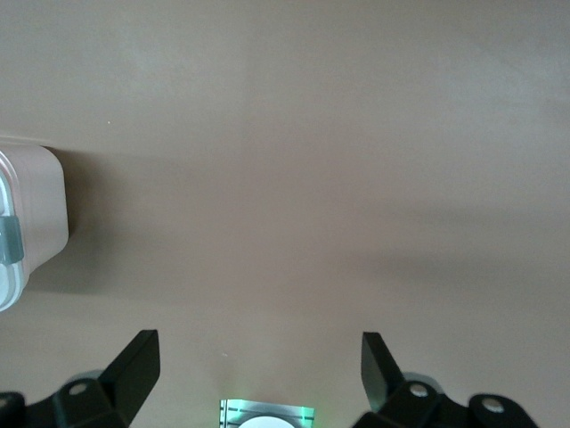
Is it the box or the surface at (69, 411) that's farther from the camera?
box
In this image, is the surface at (28, 64) over 320 millimeters away from the camera?
Yep
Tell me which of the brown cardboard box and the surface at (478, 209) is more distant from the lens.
Not in view
